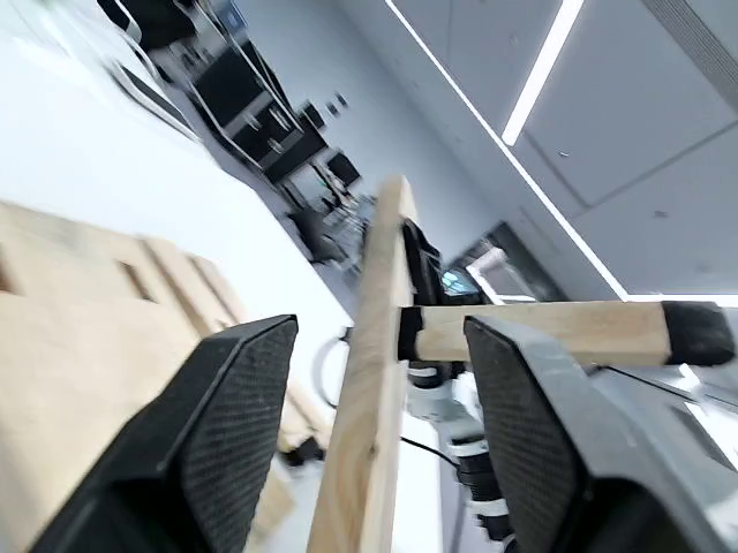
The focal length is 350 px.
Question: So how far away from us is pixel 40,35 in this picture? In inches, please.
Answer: 16.8 in or so.

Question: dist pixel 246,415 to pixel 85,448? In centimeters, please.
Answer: Looks like 14.1 cm.

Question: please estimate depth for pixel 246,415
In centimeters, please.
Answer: About 7.1 cm.

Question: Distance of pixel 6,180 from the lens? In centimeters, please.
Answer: Pixel 6,180 sits about 24.1 cm away.

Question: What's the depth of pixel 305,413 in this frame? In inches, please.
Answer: Roughly 14.5 in from the viewpoint.

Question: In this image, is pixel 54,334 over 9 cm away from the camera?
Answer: Yes

